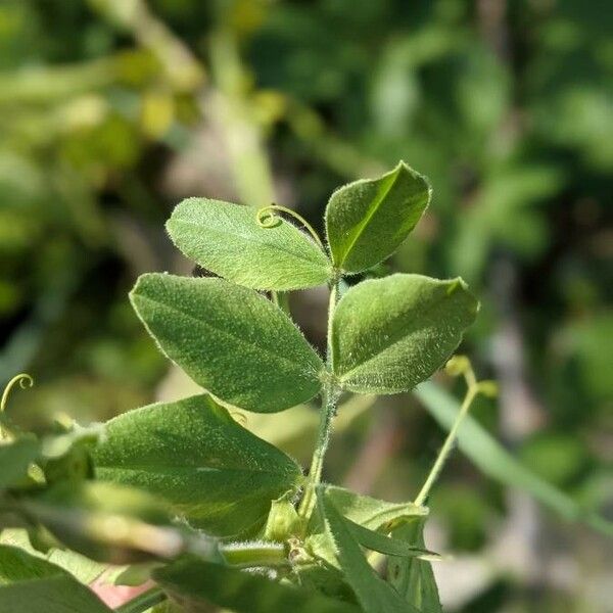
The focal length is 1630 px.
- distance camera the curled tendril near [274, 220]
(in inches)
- 10.0 inches
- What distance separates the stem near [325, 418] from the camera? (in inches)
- 9.8 inches
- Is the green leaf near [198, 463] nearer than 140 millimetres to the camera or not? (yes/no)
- No
